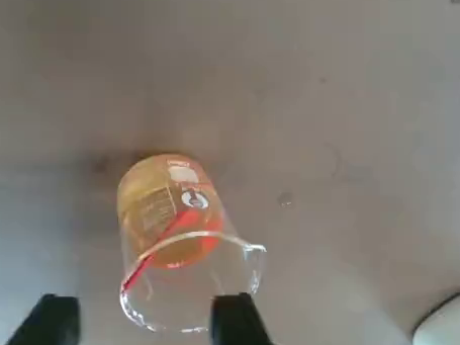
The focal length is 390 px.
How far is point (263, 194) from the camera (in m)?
0.308
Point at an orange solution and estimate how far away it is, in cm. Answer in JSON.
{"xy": [159, 202], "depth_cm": 22.8}
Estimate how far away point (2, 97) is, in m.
0.235
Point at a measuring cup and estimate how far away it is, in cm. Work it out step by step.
Pixel: (190, 274)
Opposite edges: (189, 159), (194, 330)
Size in pixels = √((194 − 189)² + (330 − 159)²) = 171 px
True size ≈ 10.9 cm
Distance = focal length × true size ÷ size in pixels = 390 × 10.9 ÷ 171 = 24.9 cm
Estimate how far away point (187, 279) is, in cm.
25.5
